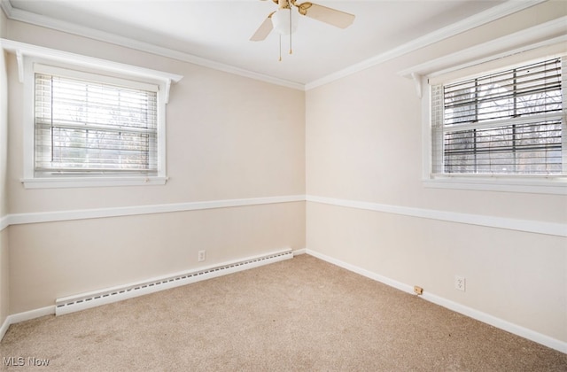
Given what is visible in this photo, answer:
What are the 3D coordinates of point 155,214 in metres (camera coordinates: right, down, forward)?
(-1.33, 0.30, 2.81)

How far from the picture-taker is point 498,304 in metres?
2.15

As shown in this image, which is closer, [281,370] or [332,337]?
[281,370]

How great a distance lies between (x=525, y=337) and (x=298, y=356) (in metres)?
1.71

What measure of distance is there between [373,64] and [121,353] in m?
3.47

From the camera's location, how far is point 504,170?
7.09 feet

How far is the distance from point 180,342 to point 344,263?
2120mm

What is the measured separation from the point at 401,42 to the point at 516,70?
0.99 meters

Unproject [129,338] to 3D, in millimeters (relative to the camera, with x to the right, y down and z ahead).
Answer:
(-1144, 1137, 2008)

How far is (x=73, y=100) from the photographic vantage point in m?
2.40

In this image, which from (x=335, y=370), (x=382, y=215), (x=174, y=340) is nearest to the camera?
(x=335, y=370)

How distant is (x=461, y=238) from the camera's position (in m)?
2.36

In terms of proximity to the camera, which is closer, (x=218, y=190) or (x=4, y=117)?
(x=4, y=117)

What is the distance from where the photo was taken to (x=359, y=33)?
8.11 ft

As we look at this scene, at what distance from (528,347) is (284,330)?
5.67 ft

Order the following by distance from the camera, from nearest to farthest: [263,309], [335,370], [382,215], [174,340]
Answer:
1. [335,370]
2. [174,340]
3. [263,309]
4. [382,215]

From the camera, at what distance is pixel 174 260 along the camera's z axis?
2.93 metres

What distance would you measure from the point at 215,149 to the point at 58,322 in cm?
211

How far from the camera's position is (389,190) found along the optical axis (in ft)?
9.58

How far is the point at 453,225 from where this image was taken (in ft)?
7.92

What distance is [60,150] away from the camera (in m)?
2.37

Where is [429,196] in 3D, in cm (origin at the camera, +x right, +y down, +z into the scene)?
(139, 10, 257)

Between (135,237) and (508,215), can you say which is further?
(135,237)
